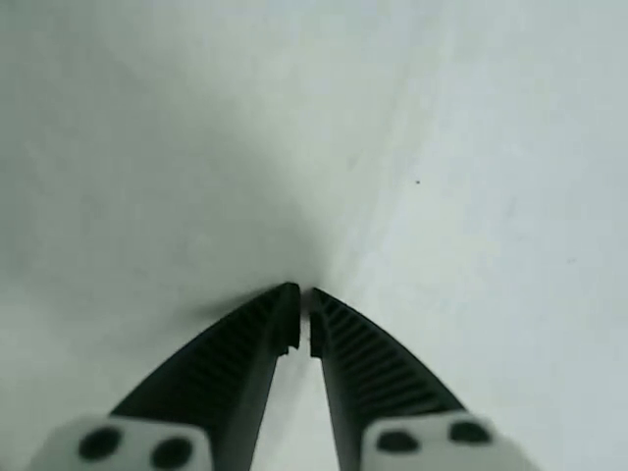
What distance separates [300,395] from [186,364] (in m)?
0.068

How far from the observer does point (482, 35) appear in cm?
12.5

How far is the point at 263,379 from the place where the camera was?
0.347ft

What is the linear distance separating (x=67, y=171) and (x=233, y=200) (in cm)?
4.3

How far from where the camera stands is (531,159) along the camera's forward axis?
0.141 meters

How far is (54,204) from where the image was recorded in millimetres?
117

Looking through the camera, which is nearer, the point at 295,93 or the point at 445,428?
the point at 445,428

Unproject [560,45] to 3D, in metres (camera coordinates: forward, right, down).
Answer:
(0.131, 0.074, -0.054)

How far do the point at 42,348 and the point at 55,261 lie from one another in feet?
0.091

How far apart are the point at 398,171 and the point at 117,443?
99 mm

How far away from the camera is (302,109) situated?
0.400 feet

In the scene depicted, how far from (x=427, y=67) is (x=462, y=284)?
7.1 cm

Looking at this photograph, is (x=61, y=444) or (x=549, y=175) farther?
(x=549, y=175)

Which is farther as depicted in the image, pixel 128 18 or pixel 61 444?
pixel 128 18

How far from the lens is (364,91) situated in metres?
0.124

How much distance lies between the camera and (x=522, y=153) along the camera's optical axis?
0.139 metres

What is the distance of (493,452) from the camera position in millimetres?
73

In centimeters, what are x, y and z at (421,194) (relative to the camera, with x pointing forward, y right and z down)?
(13.7, 3.5, -1.1)

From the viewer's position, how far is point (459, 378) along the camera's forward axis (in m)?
0.164

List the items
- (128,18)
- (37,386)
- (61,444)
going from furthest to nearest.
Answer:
(37,386) > (128,18) > (61,444)

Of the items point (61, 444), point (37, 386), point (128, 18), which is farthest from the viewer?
point (37, 386)

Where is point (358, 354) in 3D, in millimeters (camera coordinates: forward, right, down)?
(100, 11, 28)

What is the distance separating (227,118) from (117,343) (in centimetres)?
7.4
